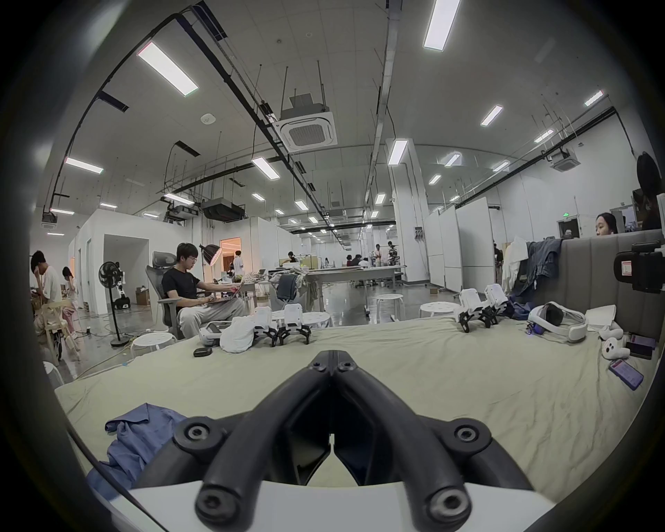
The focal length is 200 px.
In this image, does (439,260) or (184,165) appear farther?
(184,165)

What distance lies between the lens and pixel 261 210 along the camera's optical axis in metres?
7.731

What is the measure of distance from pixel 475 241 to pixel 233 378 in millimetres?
4012

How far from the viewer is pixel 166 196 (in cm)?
440.6

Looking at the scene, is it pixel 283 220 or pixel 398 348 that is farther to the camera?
pixel 283 220

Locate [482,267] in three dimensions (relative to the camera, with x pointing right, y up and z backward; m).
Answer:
(2.737, -0.022, -2.911)

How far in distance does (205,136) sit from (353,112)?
174.80 inches

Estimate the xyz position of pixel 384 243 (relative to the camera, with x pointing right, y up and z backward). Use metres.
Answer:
(1.966, 0.873, -7.241)

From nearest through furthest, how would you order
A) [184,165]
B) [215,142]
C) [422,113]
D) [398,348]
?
[398,348] → [422,113] → [215,142] → [184,165]

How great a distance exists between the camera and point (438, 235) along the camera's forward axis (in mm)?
4435

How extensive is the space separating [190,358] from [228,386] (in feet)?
1.098

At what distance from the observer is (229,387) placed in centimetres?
46.5

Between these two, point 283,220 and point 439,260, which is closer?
point 439,260

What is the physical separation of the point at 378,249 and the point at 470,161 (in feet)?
17.728

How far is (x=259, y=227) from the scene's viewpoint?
6.979 meters

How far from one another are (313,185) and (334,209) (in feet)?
4.464

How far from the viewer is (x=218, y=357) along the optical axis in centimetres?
67.9

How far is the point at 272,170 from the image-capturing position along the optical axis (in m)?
4.455

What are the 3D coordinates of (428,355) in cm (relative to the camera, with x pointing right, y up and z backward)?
(33.0, -31.0, -58.2)

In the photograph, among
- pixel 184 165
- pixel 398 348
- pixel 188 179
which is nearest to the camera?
pixel 398 348

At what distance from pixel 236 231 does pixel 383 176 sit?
6022mm

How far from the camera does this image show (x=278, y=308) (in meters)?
2.757

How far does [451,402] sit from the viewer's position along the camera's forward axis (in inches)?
12.73
